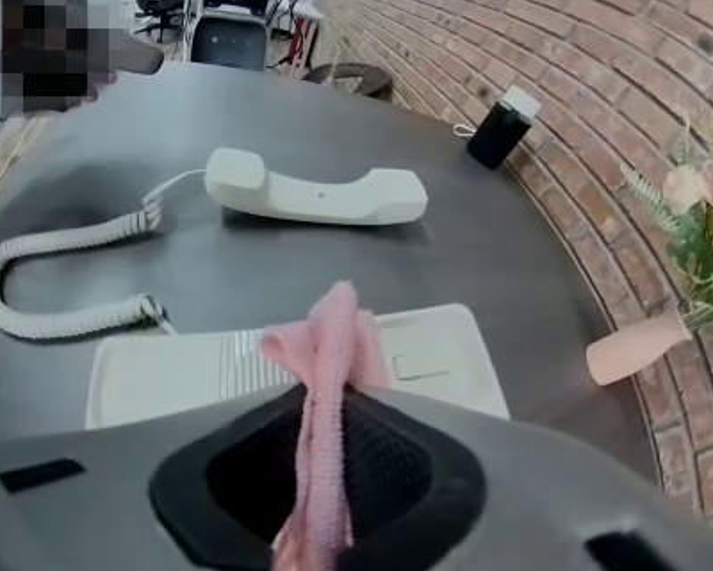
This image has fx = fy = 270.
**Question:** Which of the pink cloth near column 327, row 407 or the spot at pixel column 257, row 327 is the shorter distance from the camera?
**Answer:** The pink cloth near column 327, row 407.

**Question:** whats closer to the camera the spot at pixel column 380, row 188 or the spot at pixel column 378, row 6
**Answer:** The spot at pixel column 380, row 188.

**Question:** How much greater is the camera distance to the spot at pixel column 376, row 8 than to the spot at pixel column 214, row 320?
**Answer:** 33.2 inches.

